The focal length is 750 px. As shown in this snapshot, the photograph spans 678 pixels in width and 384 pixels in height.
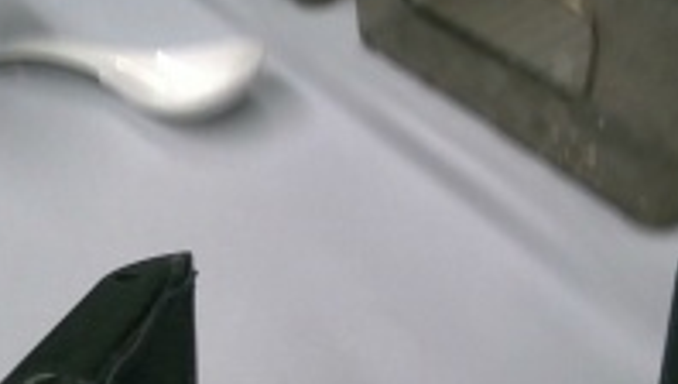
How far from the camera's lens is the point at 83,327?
0.249 ft

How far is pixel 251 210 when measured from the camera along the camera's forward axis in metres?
0.244

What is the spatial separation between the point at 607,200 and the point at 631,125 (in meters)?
0.033

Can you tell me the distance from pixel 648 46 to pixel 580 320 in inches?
2.89

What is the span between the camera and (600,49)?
20.1 centimetres

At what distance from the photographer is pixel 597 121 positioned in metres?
0.215

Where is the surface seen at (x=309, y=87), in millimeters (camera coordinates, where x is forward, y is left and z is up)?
(288, 11, 39)

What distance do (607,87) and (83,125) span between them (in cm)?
18.9

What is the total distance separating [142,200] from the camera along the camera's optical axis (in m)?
0.253

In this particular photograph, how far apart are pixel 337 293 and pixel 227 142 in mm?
82

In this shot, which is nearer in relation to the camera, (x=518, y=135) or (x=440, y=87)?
(x=518, y=135)

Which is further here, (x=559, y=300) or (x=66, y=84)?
(x=66, y=84)

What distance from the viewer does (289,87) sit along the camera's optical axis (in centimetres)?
29.0

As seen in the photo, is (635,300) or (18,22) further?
(18,22)

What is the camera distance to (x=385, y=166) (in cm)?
25.2

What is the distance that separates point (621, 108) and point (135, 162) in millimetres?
163

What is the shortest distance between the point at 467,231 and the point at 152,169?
0.370 feet

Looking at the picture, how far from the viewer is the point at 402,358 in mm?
197

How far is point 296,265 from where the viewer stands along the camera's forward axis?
0.738 feet

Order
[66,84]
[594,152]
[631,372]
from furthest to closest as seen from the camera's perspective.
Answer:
[66,84]
[594,152]
[631,372]

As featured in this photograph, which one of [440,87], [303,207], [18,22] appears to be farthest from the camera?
[18,22]

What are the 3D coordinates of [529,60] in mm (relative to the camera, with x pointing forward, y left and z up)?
(238, -60, 42)

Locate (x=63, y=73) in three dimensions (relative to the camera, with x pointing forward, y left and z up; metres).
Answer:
(0.314, 0.114, 0.048)
